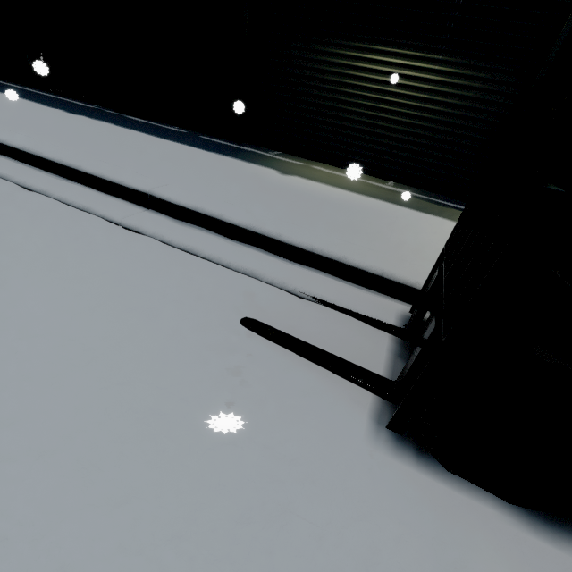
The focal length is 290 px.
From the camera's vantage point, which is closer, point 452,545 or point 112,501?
point 112,501

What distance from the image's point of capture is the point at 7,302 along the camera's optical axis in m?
1.81

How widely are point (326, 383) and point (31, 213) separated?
3.20 meters

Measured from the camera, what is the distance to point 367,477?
1.32 meters

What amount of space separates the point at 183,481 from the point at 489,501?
139 cm

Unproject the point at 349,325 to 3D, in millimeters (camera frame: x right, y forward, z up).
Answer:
(495, 2217, -308)

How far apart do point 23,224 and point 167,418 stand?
8.11 ft

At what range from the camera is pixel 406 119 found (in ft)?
17.5

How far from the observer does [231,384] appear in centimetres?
160

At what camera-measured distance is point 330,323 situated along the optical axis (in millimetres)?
2191

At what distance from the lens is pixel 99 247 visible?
251cm

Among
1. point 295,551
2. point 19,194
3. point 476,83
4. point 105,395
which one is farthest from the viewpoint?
point 476,83

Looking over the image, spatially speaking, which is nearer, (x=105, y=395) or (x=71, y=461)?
(x=71, y=461)

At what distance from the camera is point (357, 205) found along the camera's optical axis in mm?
4027

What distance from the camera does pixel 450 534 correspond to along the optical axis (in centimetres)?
119

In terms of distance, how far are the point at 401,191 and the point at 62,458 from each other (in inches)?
223

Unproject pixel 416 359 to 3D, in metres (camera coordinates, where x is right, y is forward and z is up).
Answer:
(0.67, 1.45, -0.37)

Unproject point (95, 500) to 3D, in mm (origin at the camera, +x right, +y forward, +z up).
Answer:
(-721, 1081, -809)

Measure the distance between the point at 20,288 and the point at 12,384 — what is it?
2.76ft

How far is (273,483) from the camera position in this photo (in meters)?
1.23

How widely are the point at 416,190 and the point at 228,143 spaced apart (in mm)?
4072

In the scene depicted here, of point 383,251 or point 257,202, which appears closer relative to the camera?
point 383,251

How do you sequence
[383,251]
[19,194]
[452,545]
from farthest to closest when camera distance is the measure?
[19,194] → [383,251] → [452,545]
